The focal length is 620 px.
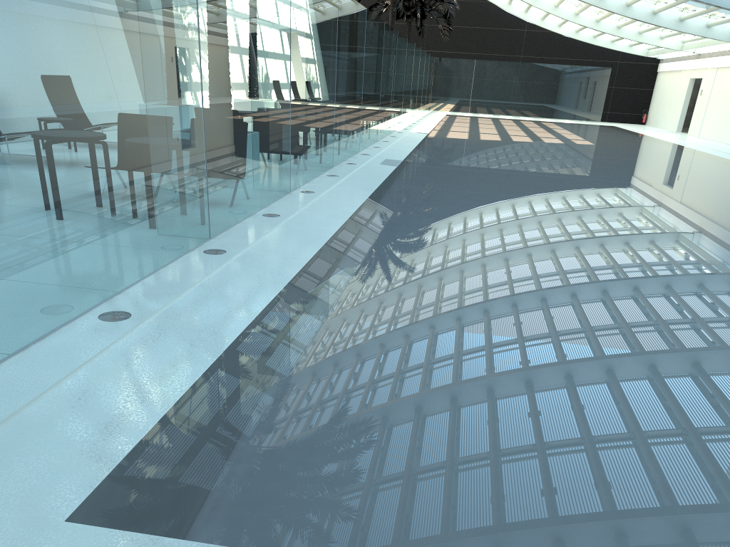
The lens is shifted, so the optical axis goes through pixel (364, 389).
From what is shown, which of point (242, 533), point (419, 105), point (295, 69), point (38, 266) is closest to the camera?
point (242, 533)

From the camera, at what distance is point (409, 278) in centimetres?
519

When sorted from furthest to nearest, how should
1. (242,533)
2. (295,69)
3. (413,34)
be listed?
(413,34) → (295,69) → (242,533)

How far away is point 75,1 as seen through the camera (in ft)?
11.4

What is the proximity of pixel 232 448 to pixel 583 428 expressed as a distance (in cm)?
168

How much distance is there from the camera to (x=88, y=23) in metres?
3.59

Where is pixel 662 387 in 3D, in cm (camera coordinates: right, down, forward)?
(168, -1, 352)

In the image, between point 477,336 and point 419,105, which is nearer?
point 477,336

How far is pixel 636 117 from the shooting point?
112ft

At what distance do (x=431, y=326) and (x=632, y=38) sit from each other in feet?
97.4

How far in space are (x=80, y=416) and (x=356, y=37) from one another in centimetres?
1099

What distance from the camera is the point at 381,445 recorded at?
279cm

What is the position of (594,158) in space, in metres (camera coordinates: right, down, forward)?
(5.76, -5.79, 15.58)

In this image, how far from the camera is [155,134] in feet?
14.9

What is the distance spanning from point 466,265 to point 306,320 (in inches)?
82.9

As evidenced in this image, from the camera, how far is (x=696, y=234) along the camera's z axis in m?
7.55

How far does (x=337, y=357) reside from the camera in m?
3.64

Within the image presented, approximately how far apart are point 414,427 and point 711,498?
4.21 ft

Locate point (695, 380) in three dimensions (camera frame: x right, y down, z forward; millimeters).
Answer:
(1931, -49, 3631)

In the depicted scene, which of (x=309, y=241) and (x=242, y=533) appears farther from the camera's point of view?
(x=309, y=241)

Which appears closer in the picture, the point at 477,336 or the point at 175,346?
the point at 175,346

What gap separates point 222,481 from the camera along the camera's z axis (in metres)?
2.48

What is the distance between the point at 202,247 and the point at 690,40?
28.8 meters
